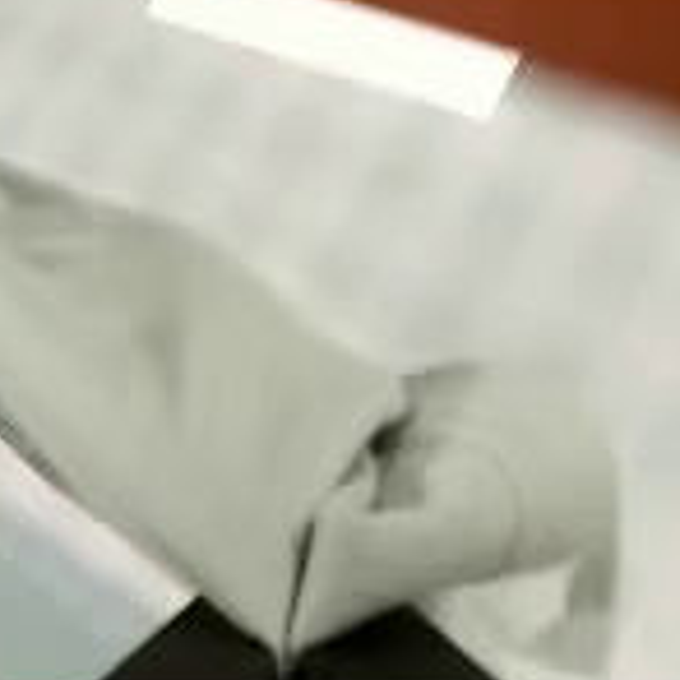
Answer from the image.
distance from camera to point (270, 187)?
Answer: Close to 68.7 cm.
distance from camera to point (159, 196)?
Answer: Close to 70.8 cm.
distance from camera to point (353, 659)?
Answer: Close to 14.1 cm.
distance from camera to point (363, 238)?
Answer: Close to 65.6 cm.
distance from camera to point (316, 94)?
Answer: Close to 70.0 cm.
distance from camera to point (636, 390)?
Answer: Close to 57.7 cm.
